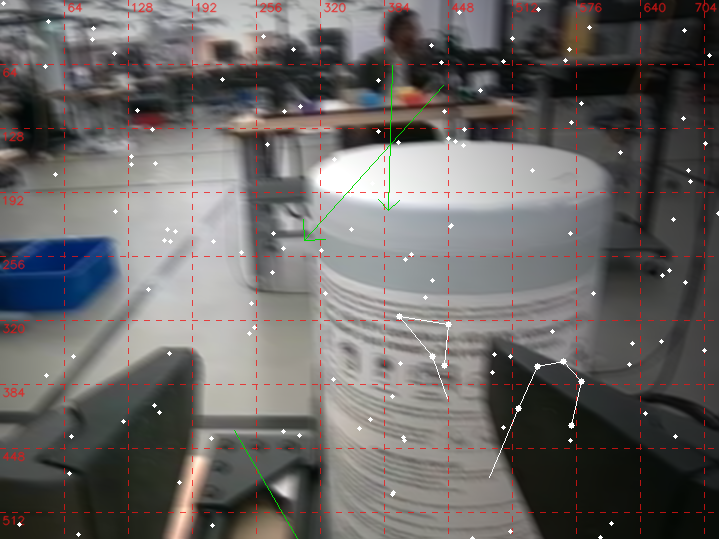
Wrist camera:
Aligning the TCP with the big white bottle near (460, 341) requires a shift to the right.
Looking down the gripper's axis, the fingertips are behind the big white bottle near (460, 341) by 5.6 centimetres.
